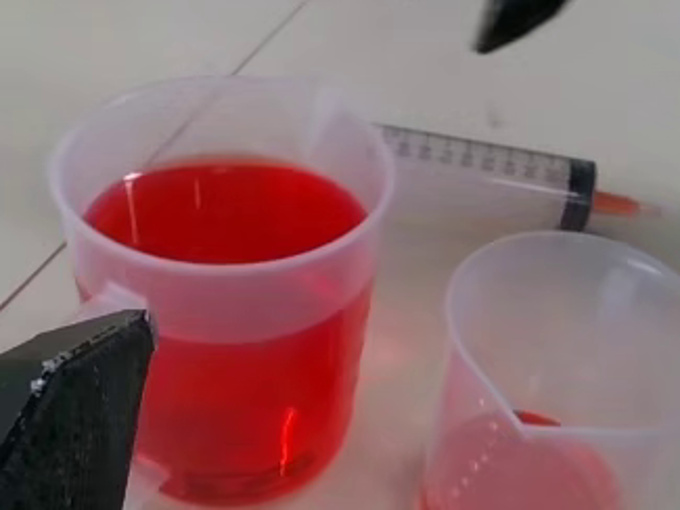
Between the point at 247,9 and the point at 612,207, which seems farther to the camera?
the point at 247,9

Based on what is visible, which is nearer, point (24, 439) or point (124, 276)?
point (24, 439)

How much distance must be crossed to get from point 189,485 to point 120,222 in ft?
0.270

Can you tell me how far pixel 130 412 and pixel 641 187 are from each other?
36.6 cm

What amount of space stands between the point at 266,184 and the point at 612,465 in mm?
134

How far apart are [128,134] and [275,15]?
29.2 cm

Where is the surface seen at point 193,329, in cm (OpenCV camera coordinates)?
(-3.6, 1.8, 20.4)

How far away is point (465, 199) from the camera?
1.202 feet

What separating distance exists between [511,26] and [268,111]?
8.2 cm

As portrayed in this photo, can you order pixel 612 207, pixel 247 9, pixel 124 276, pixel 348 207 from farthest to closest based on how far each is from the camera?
pixel 247 9, pixel 612 207, pixel 348 207, pixel 124 276

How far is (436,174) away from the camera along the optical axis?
359mm

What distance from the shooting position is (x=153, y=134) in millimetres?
253

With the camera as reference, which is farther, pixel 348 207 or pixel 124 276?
pixel 348 207

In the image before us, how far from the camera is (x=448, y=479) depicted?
0.753 ft

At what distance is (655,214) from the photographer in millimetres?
392

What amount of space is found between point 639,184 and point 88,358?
37.5 centimetres

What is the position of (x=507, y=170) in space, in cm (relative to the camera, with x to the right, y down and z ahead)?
(7.2, -3.6, 35.5)

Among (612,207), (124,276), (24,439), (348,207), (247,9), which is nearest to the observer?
(24,439)

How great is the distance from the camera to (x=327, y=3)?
53.4 centimetres

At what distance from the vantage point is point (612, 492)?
21.0 cm

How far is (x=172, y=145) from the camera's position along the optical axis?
258mm

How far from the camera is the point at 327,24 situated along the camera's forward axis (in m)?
0.514

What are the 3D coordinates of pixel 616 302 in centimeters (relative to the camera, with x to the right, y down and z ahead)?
(8.2, 1.4, 24.2)
